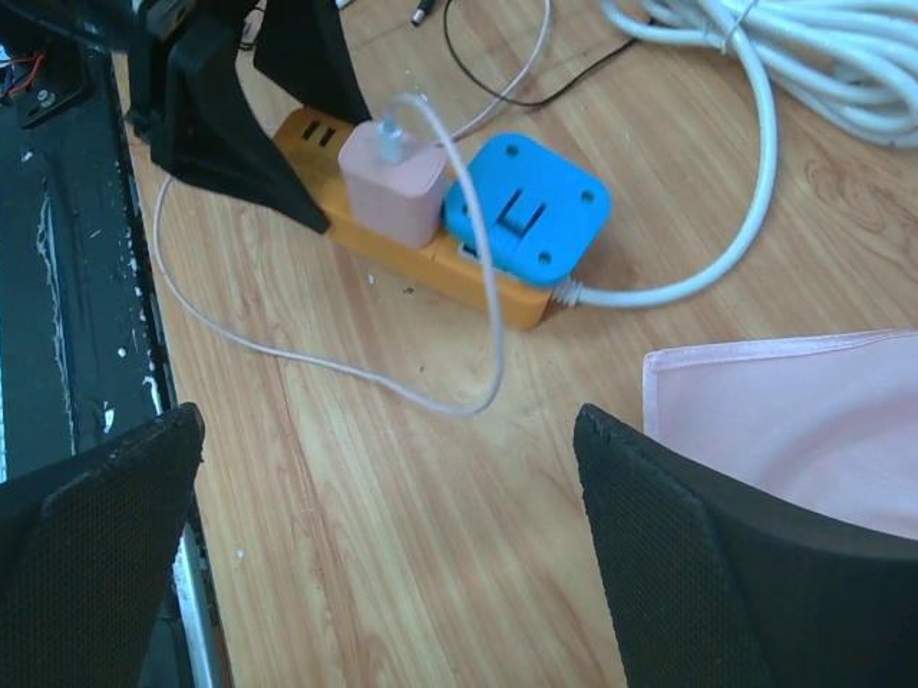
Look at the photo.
Suppose the pink plug near x=396, y=189 is pushed on its left side, camera view. Does it slide toward the blue plug adapter near x=544, y=201?
yes
Using only one horizontal arrow key, which one, right or left, walks a crosshair from the blue plug adapter near x=544, y=201 onto the pink plug near x=396, y=189?
left
Hit the pink cloth near x=865, y=423 from its right side, as seen in the image: would it move toward the picture's middle?
yes
